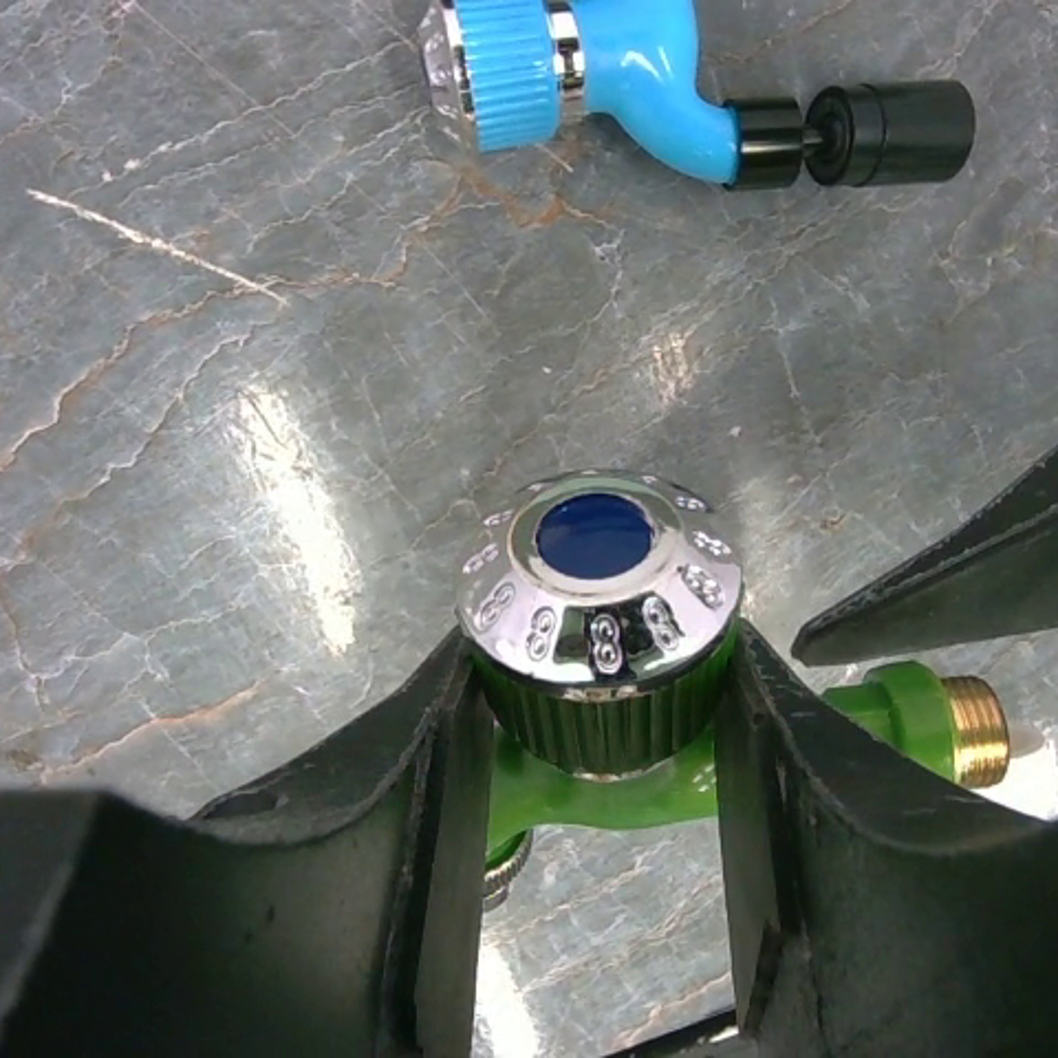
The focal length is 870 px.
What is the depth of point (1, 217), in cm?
22.2
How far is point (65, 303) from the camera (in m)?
0.229
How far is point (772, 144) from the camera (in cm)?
22.5
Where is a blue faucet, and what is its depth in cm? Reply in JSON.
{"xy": [516, 67], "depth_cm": 20.5}
